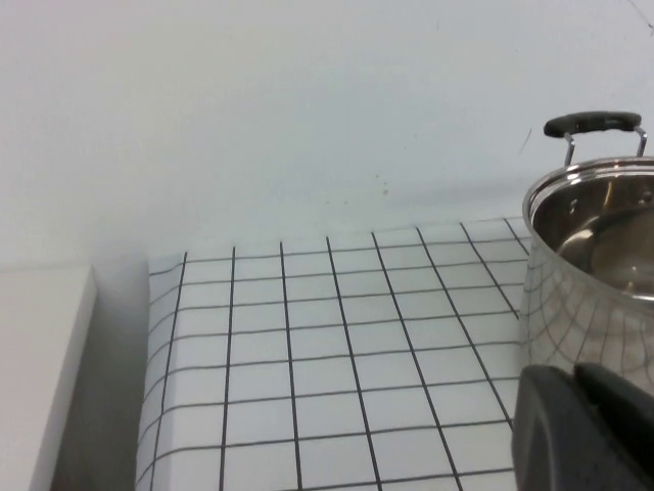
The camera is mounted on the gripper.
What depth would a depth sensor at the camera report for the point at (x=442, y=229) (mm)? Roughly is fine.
679 mm.
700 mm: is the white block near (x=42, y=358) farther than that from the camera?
nope
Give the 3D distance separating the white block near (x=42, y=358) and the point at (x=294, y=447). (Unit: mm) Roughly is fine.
Just about 238 mm.
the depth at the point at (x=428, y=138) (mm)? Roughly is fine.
The camera is 630 mm from the point at (x=428, y=138).
